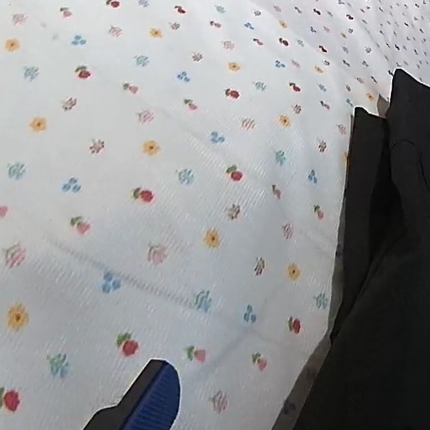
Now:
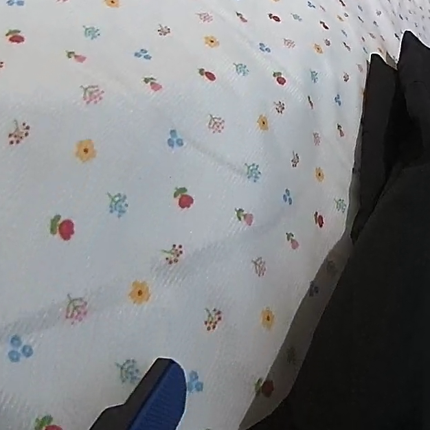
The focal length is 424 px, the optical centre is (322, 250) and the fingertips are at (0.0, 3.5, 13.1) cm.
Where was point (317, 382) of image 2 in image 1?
out of view
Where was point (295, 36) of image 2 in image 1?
[257, 112]
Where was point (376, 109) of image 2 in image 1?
[360, 174]
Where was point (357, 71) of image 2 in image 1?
[337, 133]
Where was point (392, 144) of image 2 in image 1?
[379, 215]
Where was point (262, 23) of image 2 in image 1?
[215, 105]
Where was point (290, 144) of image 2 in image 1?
[251, 251]
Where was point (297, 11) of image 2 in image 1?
[262, 77]
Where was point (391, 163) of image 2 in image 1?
[376, 242]
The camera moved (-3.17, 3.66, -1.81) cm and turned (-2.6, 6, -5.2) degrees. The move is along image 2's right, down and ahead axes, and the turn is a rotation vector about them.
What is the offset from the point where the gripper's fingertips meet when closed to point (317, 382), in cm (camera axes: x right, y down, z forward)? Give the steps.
Same point in image 1: out of view, so can't triangulate
Depth by eye ≈ 14.0 cm
Right of the camera = (x - centre x) * depth / focal length = (317 - 322) * 14.0 / 424 = -0.2 cm
Down from the camera = (y - centre y) * depth / focal length = (382 - 250) * 14.0 / 424 = 4.4 cm
From the fingertips = (right, down, depth) - fingertips = (-0.2, 4.4, 14.0) - (0.0, 3.5, 13.1) = (-0.2, 0.9, 0.9) cm
Is that point where the fingertips would close? maybe
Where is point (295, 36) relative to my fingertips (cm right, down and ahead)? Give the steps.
Same point in image 1: (257, 112)
Lens distortion: noticeable, but triangulation still works here
With the camera's turn undone = (257, 112) rotated by (2.6, -6, 5.2) degrees = (224, 80)
Parallax in x = 224 - 295 = -71 px
Pixels from centre = 224 - 322 = -98 px
Depth = (focal length * move right - pixels from centre * move ahead) / parallax = (424 * (-3.17) - (-98) * (-1.81)) / (-71) = (-1344.08 - 177.38) / (-71) = -1521.46 / (-71) = 21.4 cm
Right of the camera ≈ -1.5 cm
Down from the camera ≈ -11.9 cm
From the fingertips = (right, down, depth) - fingertips = (-1.5, -11.9, 21.4) - (0.0, 3.5, 13.1) = (-1.5, -15.4, 8.3) cm
Is that point where the fingertips would close? no
